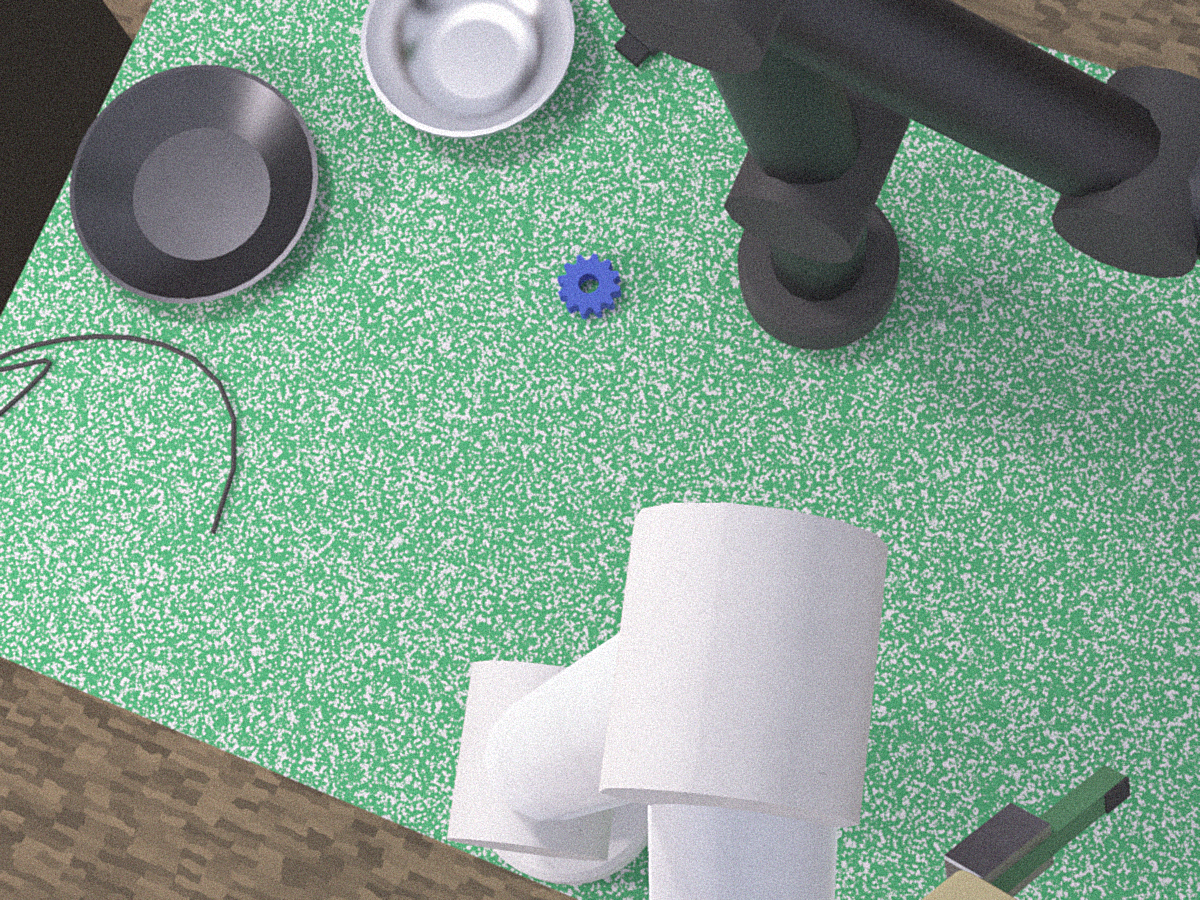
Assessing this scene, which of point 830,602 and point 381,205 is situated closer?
point 830,602

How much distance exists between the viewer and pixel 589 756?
2.666 feet

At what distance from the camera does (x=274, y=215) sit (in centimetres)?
132.5

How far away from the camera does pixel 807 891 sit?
2.314 feet

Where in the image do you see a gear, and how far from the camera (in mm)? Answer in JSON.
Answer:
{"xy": [585, 274], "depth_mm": 1293}

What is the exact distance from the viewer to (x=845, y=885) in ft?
3.95

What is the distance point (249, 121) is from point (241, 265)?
93 millimetres

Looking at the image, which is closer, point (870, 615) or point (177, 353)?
point (870, 615)

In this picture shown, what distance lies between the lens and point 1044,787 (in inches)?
47.53

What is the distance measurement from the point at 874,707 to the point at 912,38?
423 mm

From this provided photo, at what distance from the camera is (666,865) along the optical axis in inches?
27.87

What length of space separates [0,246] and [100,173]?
693mm

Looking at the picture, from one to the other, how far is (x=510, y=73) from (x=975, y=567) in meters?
0.41

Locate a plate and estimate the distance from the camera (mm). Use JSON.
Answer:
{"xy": [193, 184], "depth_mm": 1339}

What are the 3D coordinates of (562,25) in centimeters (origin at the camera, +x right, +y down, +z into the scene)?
(-2.2, -25.2, 131.9)

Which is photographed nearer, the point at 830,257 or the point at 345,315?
the point at 830,257

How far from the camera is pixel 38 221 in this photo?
2039mm

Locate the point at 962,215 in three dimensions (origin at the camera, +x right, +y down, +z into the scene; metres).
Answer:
(0.211, -0.136, 1.290)

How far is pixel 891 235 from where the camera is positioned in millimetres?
1256
